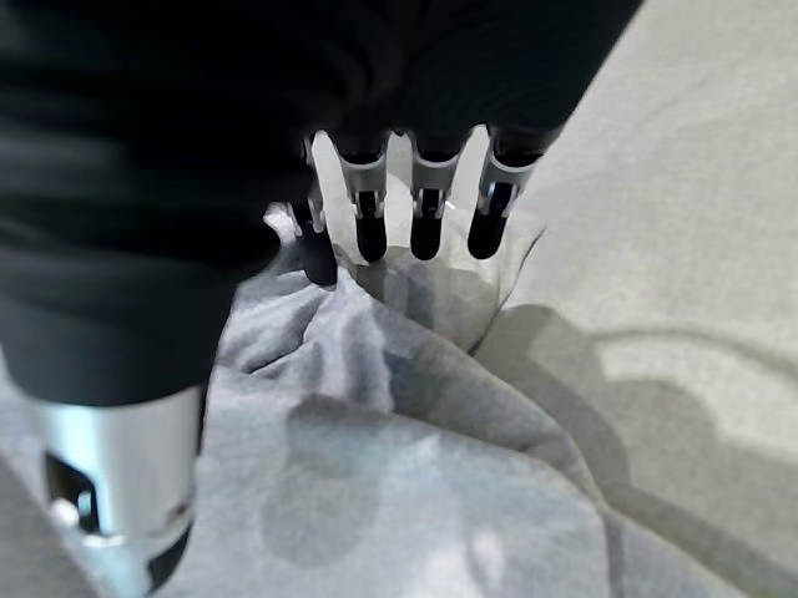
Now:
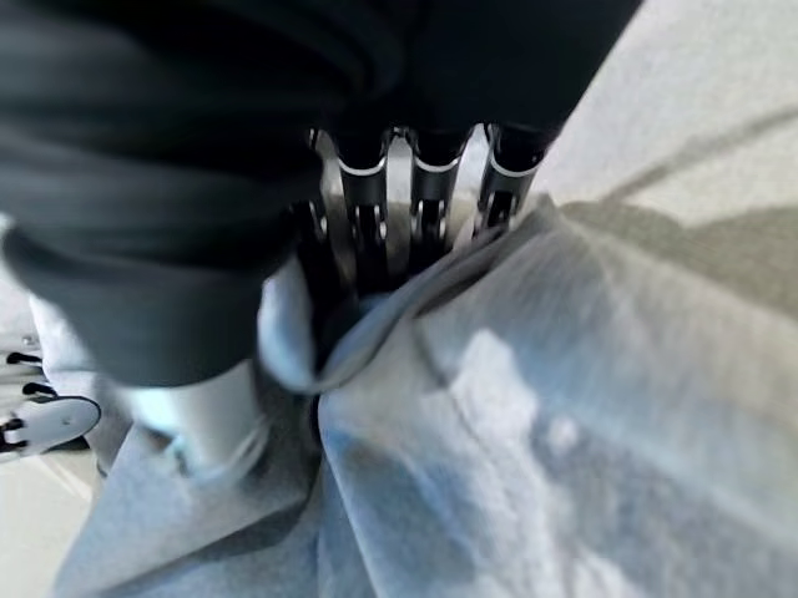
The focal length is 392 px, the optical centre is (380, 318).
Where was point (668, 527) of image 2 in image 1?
out of view
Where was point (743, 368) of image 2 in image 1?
out of view
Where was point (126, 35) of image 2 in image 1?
on the gripper
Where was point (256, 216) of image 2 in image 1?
on the gripper
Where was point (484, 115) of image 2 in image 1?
on the gripper
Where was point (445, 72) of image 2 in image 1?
on the gripper
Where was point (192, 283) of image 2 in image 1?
on the gripper
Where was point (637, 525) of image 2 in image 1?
out of view
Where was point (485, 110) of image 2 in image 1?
on the gripper
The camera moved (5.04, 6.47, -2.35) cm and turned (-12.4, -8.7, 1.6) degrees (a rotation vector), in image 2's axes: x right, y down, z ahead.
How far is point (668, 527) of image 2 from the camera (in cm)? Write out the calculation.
In image 1: out of view, so can't triangulate
Estimated depth ≈ 9.3 cm
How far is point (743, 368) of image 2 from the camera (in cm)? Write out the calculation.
In image 1: out of view, so can't triangulate
Estimated depth ≈ 9.9 cm
